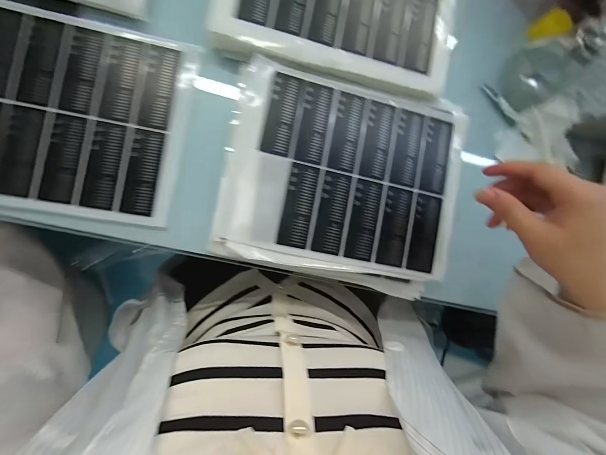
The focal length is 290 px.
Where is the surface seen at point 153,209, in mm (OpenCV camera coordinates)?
(-162, -20, 312)

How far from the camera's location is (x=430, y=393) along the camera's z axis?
22.5 centimetres

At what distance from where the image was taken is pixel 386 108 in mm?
346

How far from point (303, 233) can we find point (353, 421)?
0.587ft

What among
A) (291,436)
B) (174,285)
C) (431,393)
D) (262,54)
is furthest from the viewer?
(174,285)

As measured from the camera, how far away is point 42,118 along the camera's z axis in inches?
11.71

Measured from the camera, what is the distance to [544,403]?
291 mm

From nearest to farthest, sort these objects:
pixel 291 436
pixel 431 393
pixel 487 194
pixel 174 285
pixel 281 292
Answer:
pixel 291 436
pixel 431 393
pixel 487 194
pixel 281 292
pixel 174 285

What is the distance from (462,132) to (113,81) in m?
0.41

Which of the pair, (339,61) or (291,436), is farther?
(339,61)

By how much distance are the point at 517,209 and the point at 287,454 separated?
10.30 inches

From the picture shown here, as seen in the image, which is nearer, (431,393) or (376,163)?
(431,393)

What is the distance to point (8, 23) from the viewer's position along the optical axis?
0.964ft

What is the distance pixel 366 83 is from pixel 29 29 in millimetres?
362

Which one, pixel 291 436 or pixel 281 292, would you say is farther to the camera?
pixel 281 292

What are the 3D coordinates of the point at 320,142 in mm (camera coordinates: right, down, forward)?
(20, -98, 330)

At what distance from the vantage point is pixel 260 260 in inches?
12.25

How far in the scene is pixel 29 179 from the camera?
11.53 inches

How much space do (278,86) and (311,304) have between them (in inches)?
11.13

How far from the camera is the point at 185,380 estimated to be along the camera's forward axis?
0.22 metres

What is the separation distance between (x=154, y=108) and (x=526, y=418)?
0.51 metres

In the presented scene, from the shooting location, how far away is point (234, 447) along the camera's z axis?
17.7cm

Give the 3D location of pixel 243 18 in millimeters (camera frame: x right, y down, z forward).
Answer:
(-64, -224, 309)
